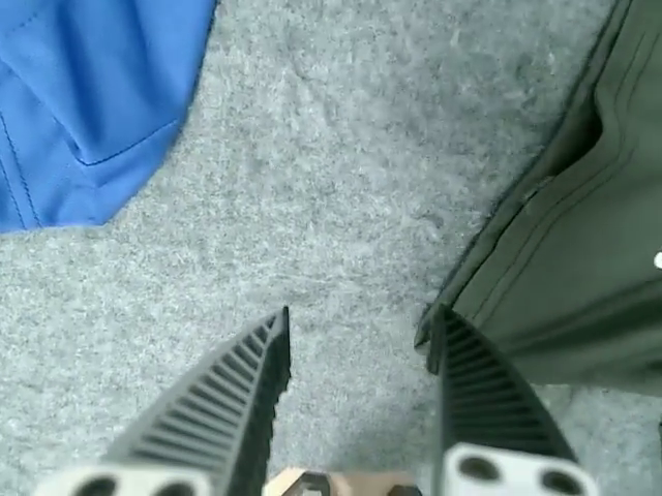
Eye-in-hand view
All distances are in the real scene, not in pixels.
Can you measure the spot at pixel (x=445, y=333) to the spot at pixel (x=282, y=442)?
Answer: I'd say 6.0in.
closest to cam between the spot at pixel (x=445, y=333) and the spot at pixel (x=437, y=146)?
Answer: the spot at pixel (x=445, y=333)
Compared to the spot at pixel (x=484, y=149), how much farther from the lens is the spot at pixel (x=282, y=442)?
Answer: Depth difference is 1.6in.
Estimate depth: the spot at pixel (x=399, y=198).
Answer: Depth: 8.0in.
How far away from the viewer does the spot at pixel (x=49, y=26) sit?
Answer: It's about 5.8in away.
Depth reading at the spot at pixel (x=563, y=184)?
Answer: The depth is 7.7in.
